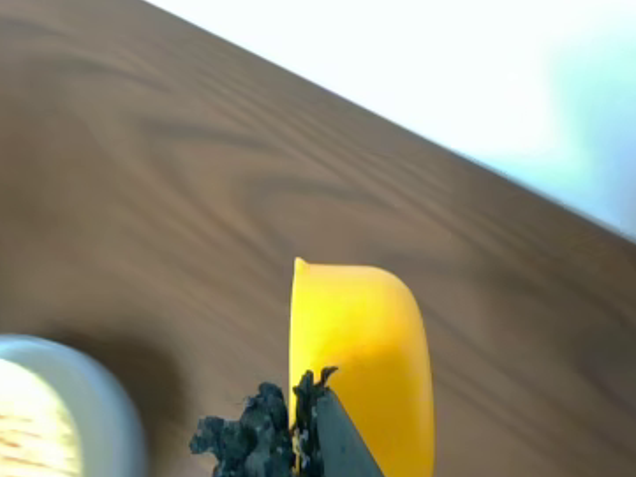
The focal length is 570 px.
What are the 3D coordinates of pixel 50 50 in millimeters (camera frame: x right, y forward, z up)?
(-220, 453, 155)

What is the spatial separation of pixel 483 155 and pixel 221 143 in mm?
188

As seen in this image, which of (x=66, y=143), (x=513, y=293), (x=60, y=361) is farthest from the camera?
(x=66, y=143)

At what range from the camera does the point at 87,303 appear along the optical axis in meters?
0.369

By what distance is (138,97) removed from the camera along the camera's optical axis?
0.436 metres

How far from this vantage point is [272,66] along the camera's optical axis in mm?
452

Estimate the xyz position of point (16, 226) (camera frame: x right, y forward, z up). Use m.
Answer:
(-0.213, 0.389, 0.009)

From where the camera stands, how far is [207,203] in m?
0.402

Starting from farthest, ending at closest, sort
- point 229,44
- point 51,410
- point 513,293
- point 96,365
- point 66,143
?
point 229,44 → point 66,143 → point 513,293 → point 96,365 → point 51,410

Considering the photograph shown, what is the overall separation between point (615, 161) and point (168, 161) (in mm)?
291

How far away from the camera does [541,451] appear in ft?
1.130

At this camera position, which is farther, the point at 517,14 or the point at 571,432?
the point at 571,432

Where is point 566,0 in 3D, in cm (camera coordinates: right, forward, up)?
(11.6, 27.5, 11.2)

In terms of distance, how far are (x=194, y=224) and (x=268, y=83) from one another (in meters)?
0.131

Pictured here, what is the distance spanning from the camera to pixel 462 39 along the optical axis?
32.7 cm

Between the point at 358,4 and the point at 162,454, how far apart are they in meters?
0.296

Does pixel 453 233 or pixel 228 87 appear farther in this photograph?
pixel 228 87

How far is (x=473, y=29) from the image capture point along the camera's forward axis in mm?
318

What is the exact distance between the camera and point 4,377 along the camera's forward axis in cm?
27.1

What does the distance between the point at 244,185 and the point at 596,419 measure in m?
0.270

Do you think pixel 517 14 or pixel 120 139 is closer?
pixel 517 14

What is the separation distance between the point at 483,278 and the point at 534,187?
2.97 inches

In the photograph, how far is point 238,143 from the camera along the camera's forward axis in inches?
16.64
